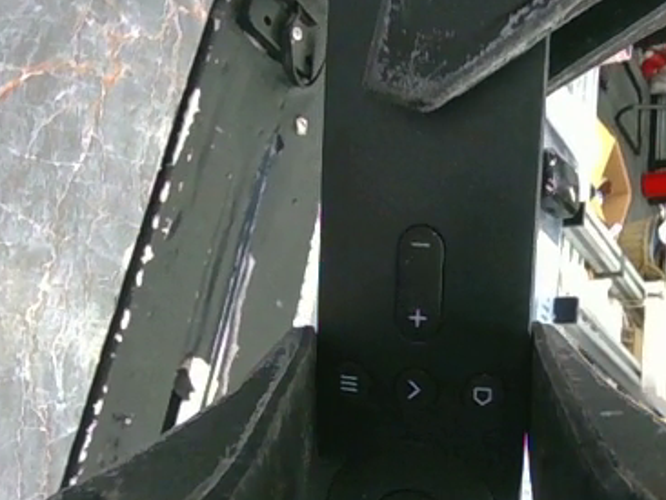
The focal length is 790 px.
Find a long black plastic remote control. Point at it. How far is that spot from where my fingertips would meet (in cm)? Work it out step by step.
Where the fingertips would meet: at (422, 333), depth ≈ 14.9 cm
Long black plastic remote control: at (428, 173), depth ≈ 13.2 cm
Ahead = object depth − fingertip depth = 13.2 − 14.9 = -1.7 cm
Right of the fingertips ≈ 0.1 cm
Down from the fingertips ≈ -2.9 cm
Distance = √(ahead² + right² + down²) = √((-1.7)² + 0.1² + (-2.9)²) = 3.4 cm
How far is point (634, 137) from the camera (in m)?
4.117
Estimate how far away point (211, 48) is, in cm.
42.5
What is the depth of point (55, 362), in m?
0.332
